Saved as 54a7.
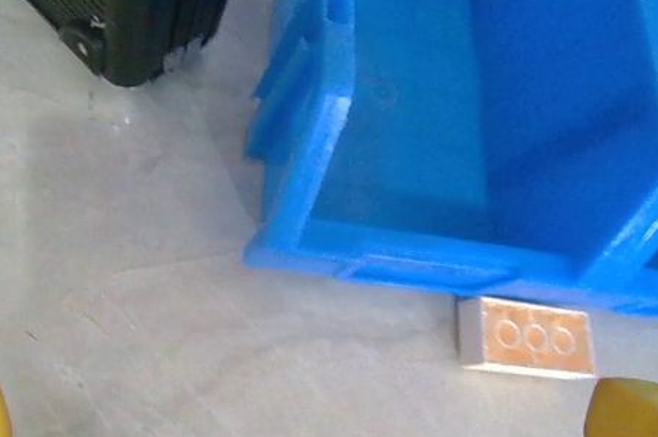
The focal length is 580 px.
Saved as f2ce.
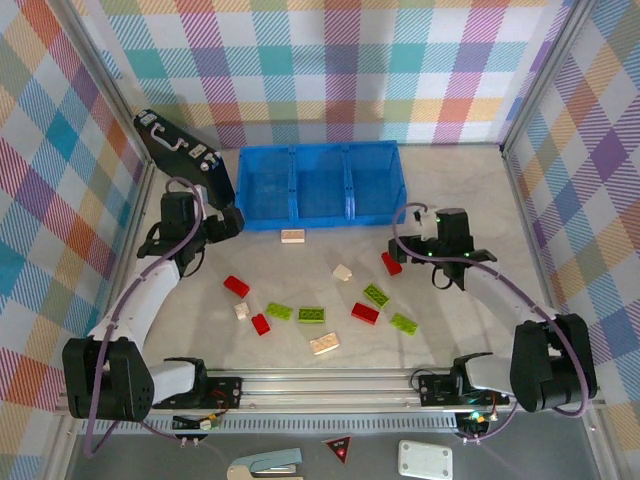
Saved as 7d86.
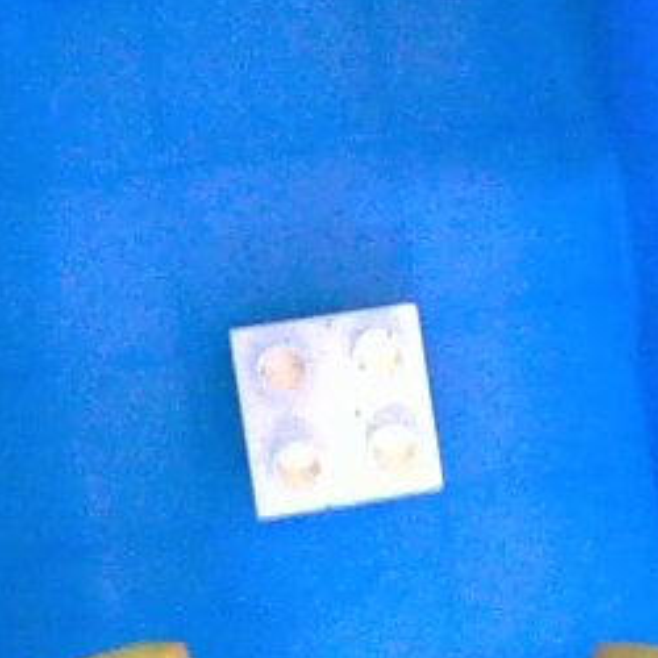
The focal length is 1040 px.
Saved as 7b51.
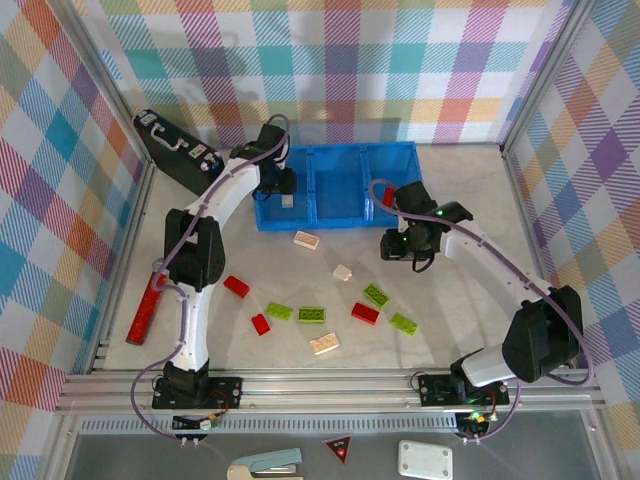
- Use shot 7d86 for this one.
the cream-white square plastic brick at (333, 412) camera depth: 17.1 centimeters
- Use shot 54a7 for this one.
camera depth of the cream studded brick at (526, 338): 27.4 centimeters
